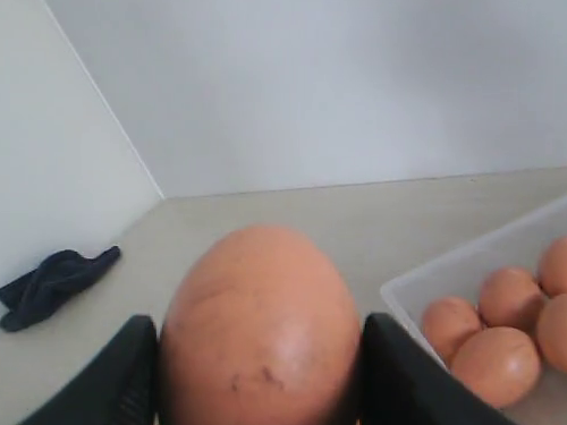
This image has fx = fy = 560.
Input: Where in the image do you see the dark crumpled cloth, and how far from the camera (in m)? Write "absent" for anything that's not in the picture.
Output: (54, 286), 0.842 m
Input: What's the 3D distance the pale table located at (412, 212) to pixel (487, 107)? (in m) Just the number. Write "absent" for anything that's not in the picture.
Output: 0.137
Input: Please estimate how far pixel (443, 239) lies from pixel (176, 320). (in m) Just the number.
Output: 0.494
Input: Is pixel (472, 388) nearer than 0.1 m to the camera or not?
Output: no
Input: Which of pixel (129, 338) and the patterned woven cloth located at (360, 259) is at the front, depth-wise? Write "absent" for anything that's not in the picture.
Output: absent
